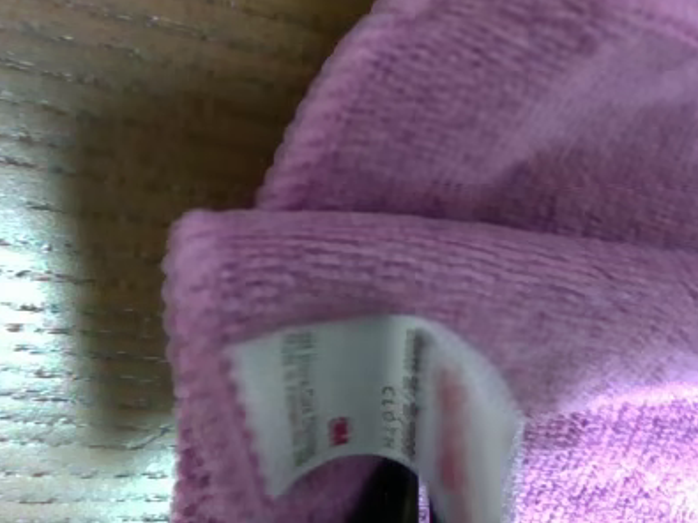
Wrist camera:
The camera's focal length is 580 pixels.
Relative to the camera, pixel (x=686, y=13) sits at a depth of 7.5 cm.
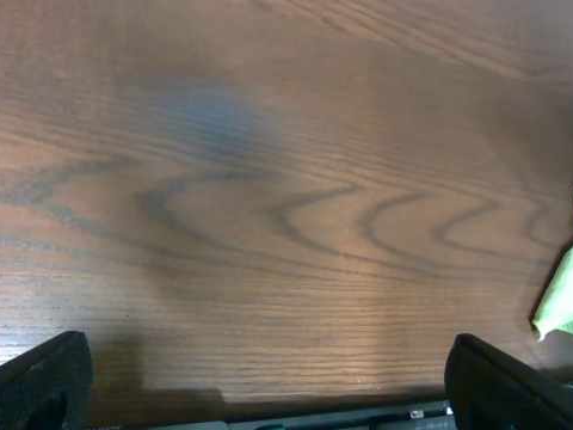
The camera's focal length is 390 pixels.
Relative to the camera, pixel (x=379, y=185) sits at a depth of 41.8 cm.
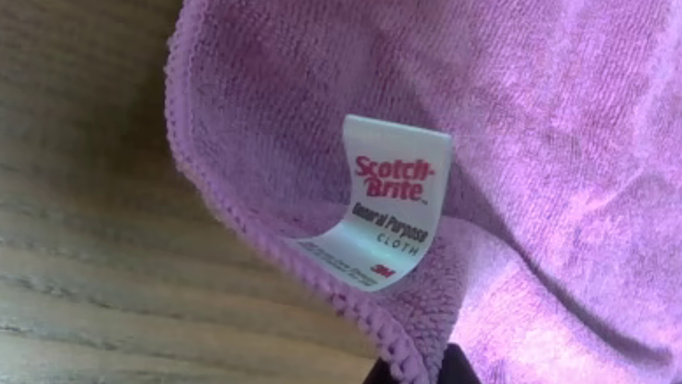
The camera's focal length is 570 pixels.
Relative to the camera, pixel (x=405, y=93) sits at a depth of 16.3 cm.
